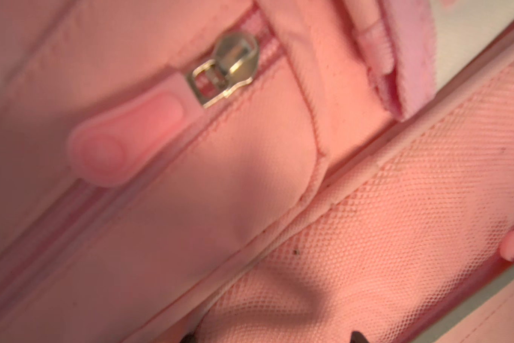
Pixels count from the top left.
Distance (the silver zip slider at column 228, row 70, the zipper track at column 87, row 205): 49 millimetres
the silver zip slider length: 19 millimetres
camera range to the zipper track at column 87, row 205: 66 millimetres
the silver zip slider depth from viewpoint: 62 millimetres
